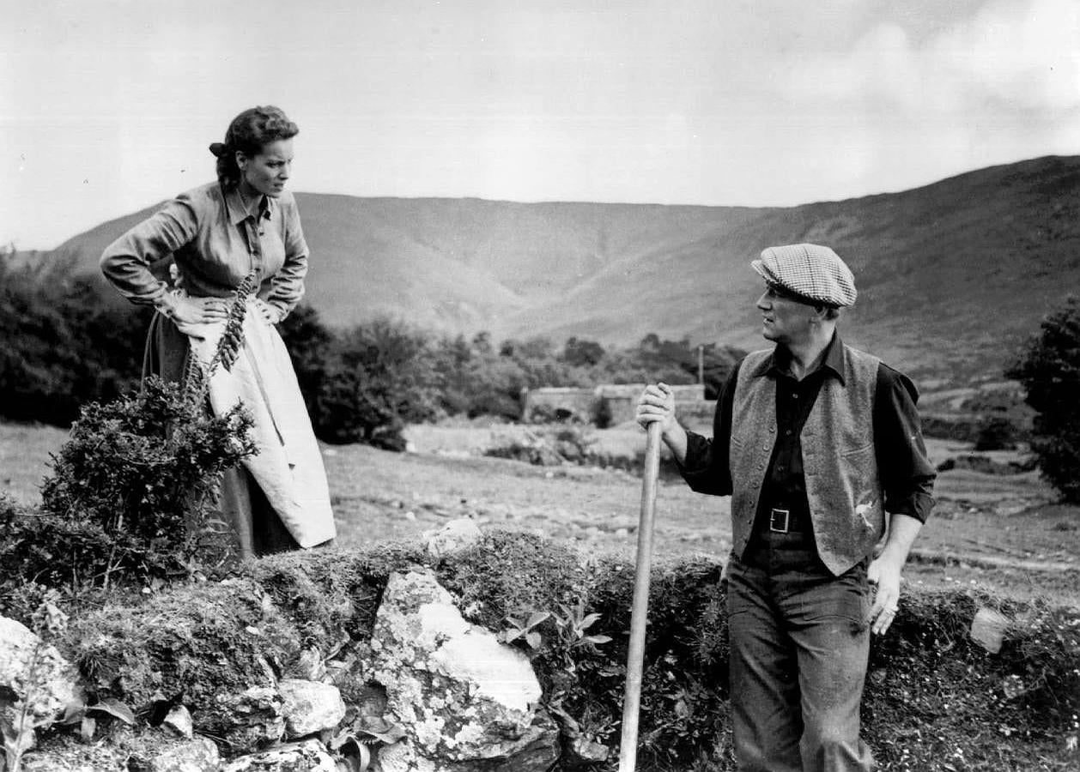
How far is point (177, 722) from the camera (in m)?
2.760
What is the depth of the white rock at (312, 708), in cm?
302.5
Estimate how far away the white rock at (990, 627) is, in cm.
341.6
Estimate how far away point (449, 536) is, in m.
3.627
